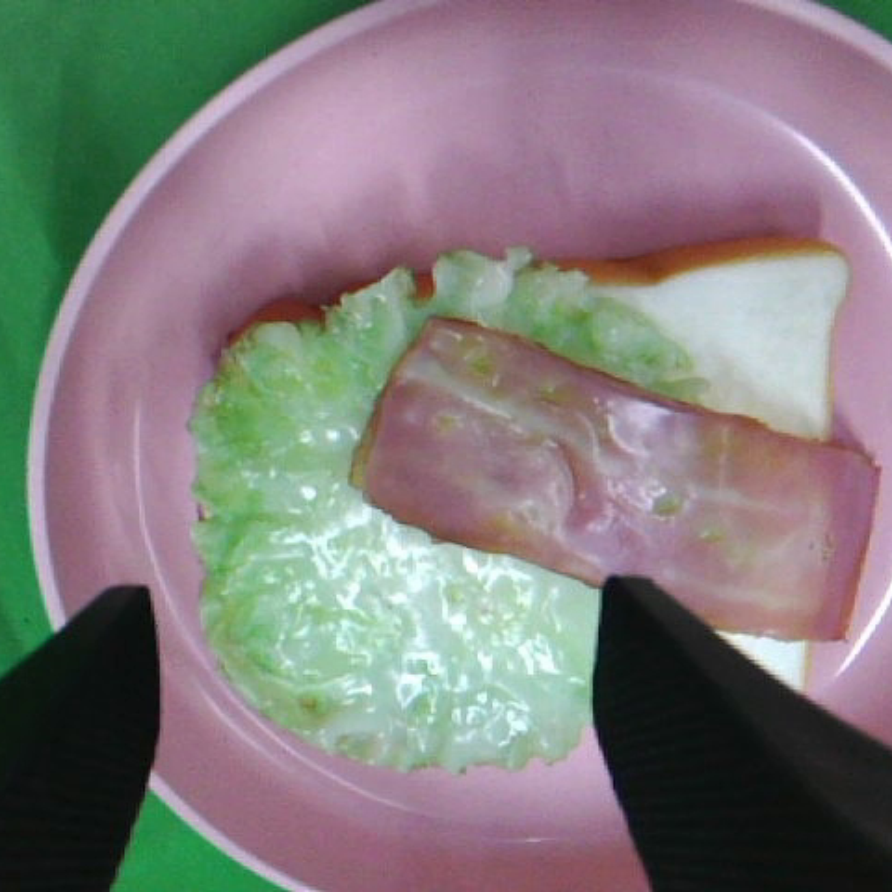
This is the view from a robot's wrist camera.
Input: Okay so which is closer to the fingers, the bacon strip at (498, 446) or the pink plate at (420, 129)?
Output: The bacon strip.
